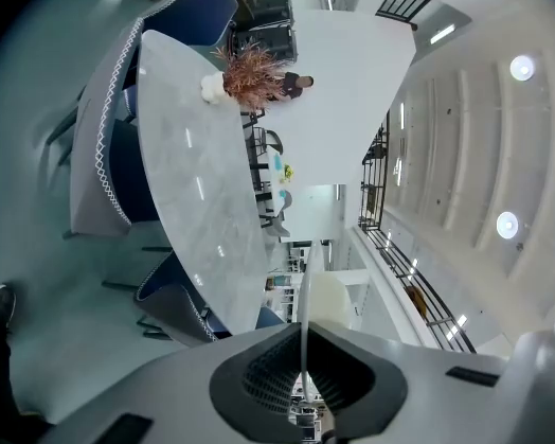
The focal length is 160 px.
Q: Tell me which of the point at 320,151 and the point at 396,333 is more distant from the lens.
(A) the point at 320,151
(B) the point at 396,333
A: A
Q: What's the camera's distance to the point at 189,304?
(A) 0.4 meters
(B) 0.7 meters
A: A
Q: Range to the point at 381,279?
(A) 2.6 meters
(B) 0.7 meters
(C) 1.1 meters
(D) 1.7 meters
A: A
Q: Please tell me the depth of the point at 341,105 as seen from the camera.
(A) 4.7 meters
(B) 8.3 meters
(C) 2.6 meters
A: C
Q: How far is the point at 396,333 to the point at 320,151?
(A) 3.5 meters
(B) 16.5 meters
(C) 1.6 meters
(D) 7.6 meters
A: A
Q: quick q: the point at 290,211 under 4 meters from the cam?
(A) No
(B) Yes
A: A
